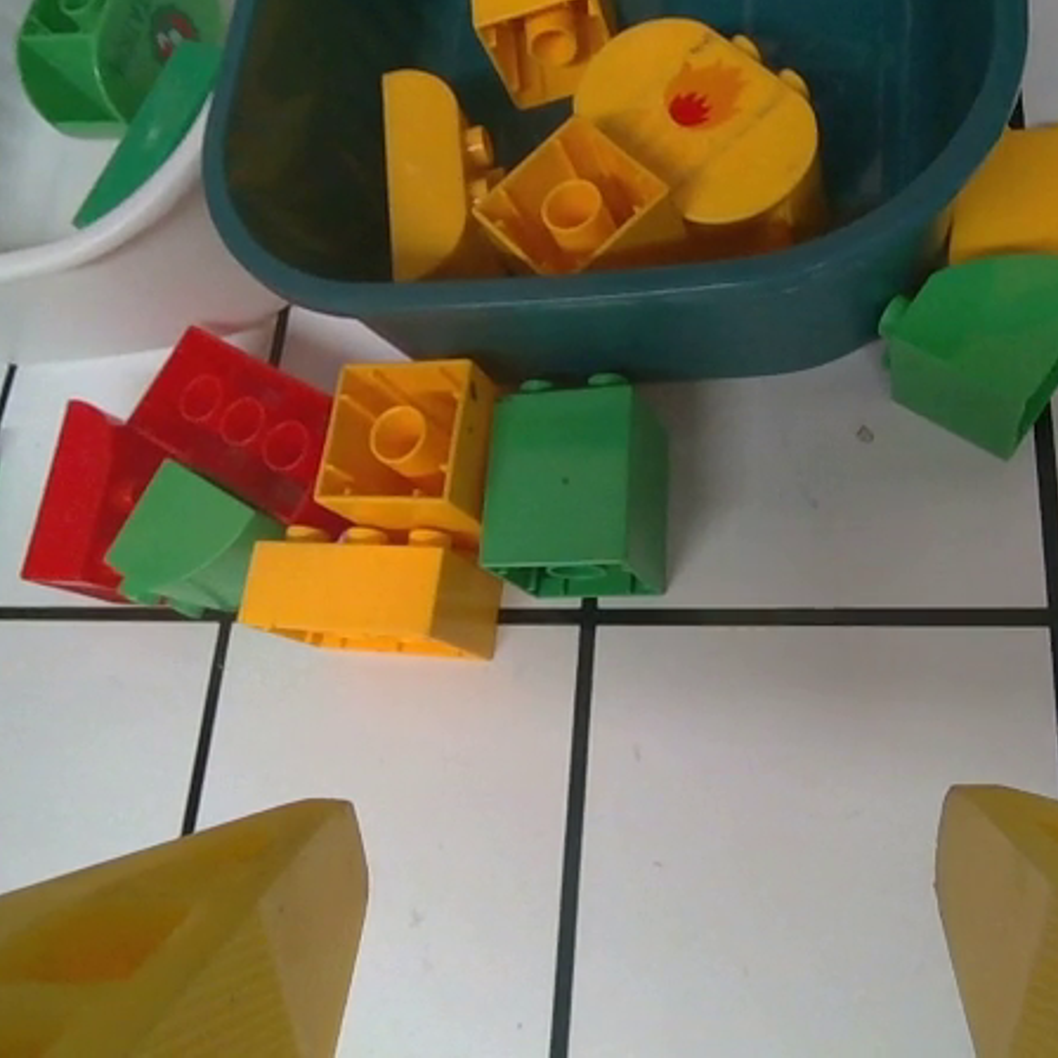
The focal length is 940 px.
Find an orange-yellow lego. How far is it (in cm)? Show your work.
Position in the image: (371, 596)
Edges: (249, 579), (498, 598)
Apparent size = √((498 - 249)² + (598 - 579)²) = 250 px
Physical size ≈ 5.5 cm
Depth = focal length · physical size / apparent size = 940 · 5.5 / 250 = 20.7 cm
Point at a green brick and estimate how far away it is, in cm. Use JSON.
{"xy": [575, 501], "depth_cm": 18.9}
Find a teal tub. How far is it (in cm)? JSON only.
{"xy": [896, 17], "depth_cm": 23.6}
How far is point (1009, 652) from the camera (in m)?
0.187
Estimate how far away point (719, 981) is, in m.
0.183
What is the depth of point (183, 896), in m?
0.070
